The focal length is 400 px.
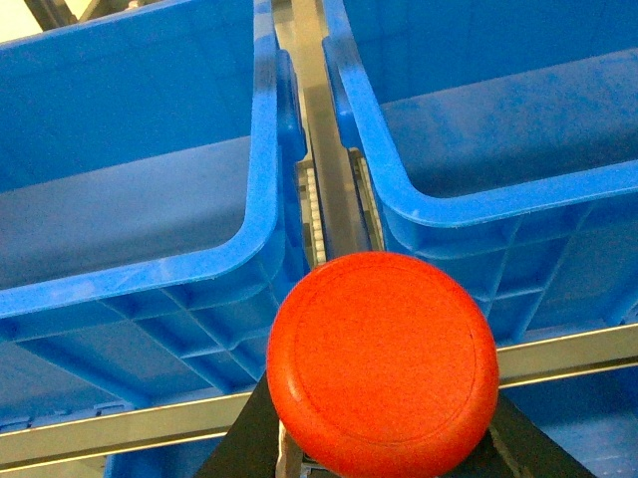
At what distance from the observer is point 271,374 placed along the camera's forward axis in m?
0.06

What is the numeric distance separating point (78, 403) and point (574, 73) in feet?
1.84

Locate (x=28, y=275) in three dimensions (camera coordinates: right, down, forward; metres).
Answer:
(-0.318, 0.030, 0.425)

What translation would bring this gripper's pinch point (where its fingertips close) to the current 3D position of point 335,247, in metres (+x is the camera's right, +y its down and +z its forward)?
(-0.004, -0.022, 0.239)

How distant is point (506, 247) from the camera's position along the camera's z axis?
168 mm

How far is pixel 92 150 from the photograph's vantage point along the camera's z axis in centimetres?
47.2

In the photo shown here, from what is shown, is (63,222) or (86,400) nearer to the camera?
(86,400)

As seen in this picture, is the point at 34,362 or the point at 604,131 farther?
the point at 604,131

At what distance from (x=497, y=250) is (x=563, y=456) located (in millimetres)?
121

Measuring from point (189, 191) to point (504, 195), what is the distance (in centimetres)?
37.1

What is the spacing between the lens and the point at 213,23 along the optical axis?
0.37m

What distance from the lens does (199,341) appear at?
0.21 m

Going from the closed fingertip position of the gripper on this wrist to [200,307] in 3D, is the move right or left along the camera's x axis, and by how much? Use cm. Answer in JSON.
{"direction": "left", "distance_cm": 6.6}

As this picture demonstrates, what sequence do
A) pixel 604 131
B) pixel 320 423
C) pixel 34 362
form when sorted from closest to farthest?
pixel 320 423 < pixel 34 362 < pixel 604 131

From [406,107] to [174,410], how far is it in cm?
37.6

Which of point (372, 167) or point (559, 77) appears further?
point (559, 77)

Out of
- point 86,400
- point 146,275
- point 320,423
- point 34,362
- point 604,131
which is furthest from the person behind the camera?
point 604,131

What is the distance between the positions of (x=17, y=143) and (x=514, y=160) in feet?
1.76

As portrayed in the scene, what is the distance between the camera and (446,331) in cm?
6.2

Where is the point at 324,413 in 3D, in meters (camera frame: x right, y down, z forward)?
(-0.001, 0.024, 0.057)

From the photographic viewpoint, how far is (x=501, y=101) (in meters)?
0.44

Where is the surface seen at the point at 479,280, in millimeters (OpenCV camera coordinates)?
(73, 16, 197)

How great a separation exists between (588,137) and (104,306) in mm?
434

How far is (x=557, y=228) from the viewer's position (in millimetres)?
165

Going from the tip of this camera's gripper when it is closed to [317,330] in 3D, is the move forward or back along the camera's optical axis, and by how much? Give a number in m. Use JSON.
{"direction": "back", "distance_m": 0.037}

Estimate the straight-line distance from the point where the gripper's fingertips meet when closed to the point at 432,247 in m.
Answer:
0.08

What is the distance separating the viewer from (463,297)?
0.07m
